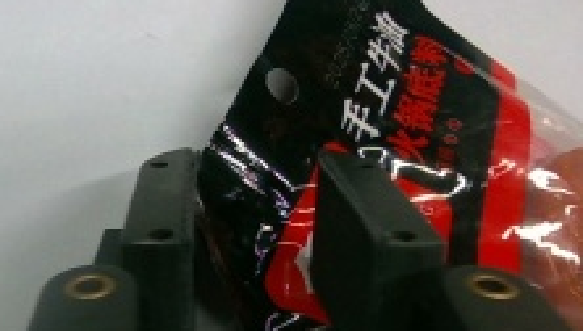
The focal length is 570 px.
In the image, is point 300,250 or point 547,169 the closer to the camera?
point 300,250

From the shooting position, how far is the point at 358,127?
0.376 feet

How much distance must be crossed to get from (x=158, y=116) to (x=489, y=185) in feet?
0.225

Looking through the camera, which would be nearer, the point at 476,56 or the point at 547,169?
the point at 547,169

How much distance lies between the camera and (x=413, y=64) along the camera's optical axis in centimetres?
13.2

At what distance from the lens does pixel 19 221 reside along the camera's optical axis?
3.75 inches

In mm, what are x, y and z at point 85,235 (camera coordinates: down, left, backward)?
(13, 38, -100)

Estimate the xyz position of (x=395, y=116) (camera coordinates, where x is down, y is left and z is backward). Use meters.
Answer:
(-0.009, -0.020, -0.119)

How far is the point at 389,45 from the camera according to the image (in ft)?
0.435

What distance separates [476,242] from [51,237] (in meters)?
0.077

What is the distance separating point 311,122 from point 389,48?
32 millimetres

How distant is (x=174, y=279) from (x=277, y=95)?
5.1cm

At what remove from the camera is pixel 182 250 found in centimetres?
7.2

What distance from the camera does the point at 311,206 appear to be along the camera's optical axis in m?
0.102

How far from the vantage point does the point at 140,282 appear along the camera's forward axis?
7.2 centimetres

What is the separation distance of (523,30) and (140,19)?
0.137 metres

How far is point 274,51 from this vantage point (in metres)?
0.118

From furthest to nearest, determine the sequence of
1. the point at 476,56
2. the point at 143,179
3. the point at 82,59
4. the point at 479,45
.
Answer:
the point at 479,45
the point at 476,56
the point at 82,59
the point at 143,179

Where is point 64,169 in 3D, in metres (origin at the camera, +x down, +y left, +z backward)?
(0.001, 0.043, -0.105)

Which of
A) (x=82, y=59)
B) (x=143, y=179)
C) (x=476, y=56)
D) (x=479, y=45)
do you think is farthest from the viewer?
(x=479, y=45)

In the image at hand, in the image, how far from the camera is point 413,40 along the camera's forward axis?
0.450ft

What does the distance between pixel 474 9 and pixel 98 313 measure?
177 mm

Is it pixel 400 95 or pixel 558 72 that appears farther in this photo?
pixel 558 72
